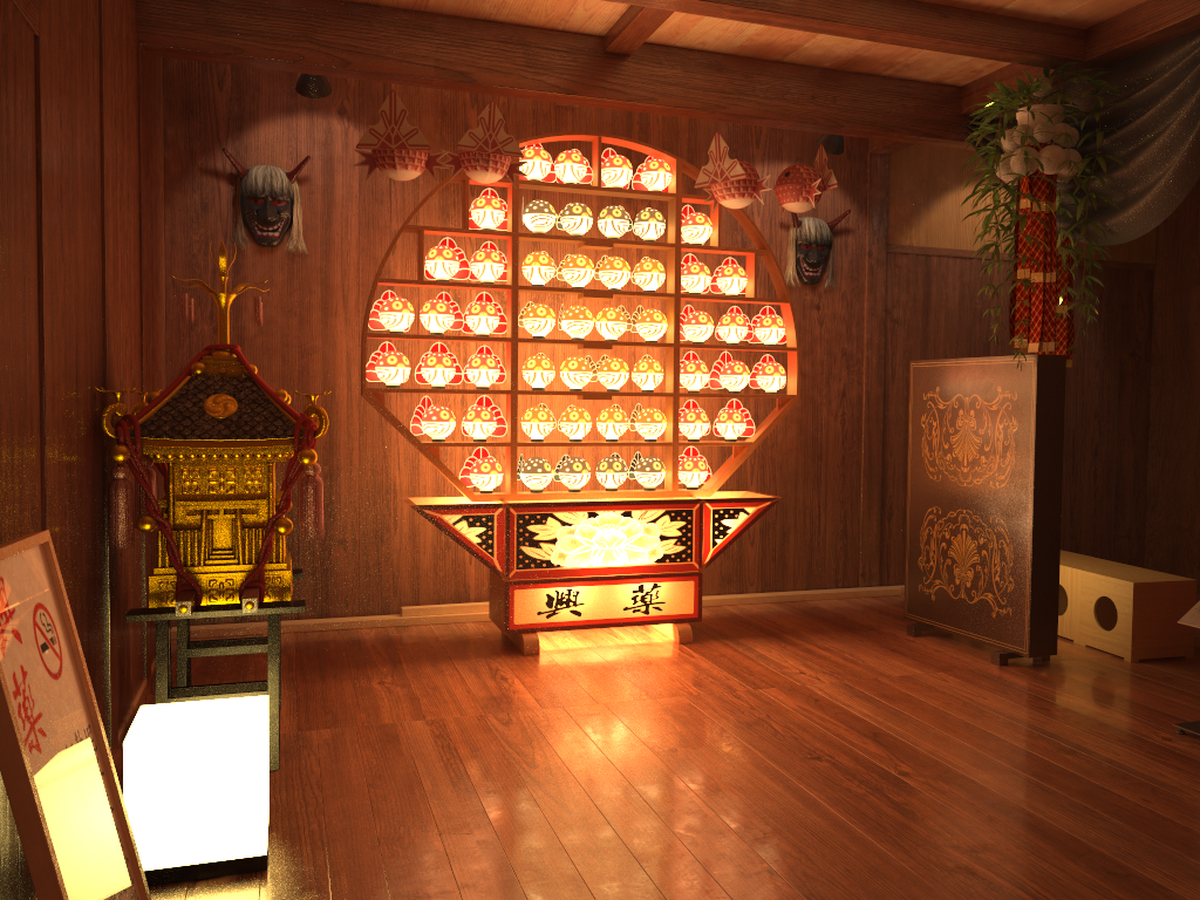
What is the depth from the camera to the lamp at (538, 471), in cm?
447.8
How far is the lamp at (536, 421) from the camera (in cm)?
446.2
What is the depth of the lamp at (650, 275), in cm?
460.4
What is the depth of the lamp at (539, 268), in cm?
443.1
